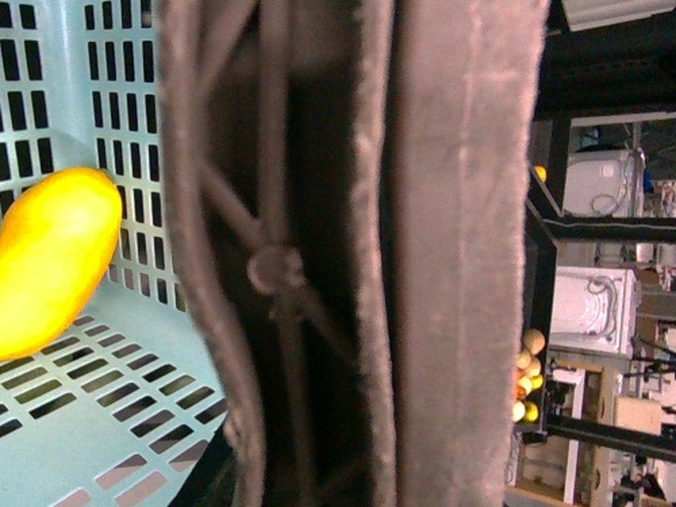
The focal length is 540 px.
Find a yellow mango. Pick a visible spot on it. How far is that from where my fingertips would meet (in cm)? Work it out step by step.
Where the fingertips would meet: pixel (321, 385), depth: about 10.2 cm
Yellow mango: pixel (43, 265), depth: about 28.6 cm
Forward = object depth - fingertip depth = 28.6 - 10.2 = 18.4 cm
Right of the fingertips: about -13.1 cm
Down from the fingertips: about -2.5 cm
Straight-line distance = sqrt(forward^2 + right^2 + down^2) = sqrt(18.4^2 + (-13.1)^2 + (-2.5)^2) = 22.7 cm
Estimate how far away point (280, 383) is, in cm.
6.3
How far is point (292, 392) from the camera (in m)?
0.061
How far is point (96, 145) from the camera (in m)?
0.308
